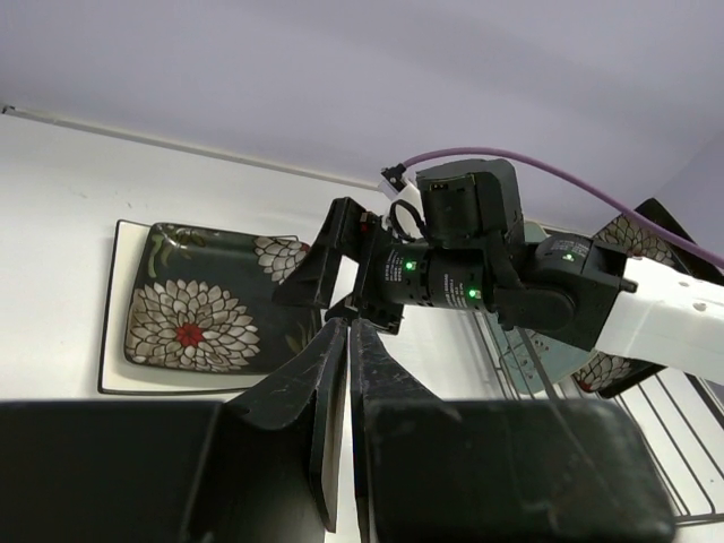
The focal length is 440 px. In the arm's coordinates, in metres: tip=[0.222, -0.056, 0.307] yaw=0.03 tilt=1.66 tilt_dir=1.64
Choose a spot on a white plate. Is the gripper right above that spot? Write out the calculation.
White plate: at (108, 339)
Going straight down, the gripper lands at: (231, 542)
Offset right in the image ≈ -0.147 m
Offset up in the image ≈ 0.155 m
Image right, in the arm's axes = (cos(yaw), sin(yaw)) = (cos(0.03), sin(0.03)) = (1.000, 0.030)
Image up, in the arm's axes = (-sin(yaw), cos(yaw)) = (-0.030, 1.000)
Move = offset right * image right + offset up * image up = -0.147 * (1.000, 0.030) + 0.155 * (-0.030, 1.000) = (-0.152, 0.151) m
New position = tip + move = (0.222, -0.056) + (-0.152, 0.151) = (0.070, 0.095) m
Distance to move = sqrt((-0.152)^2 + 0.151^2) = 0.214 m
Lined up (within 0.02 m)? 0.214 >= 0.02, so no
